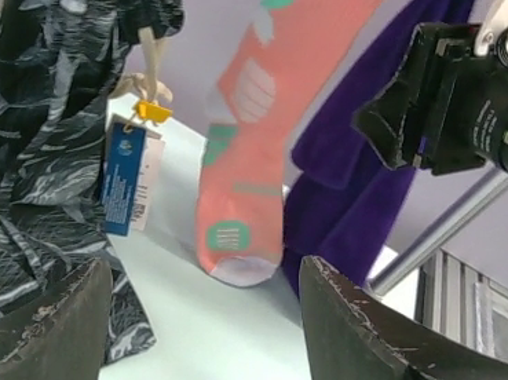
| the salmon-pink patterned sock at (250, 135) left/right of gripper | Right. |
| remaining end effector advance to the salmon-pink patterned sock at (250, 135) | 26.5 cm. |
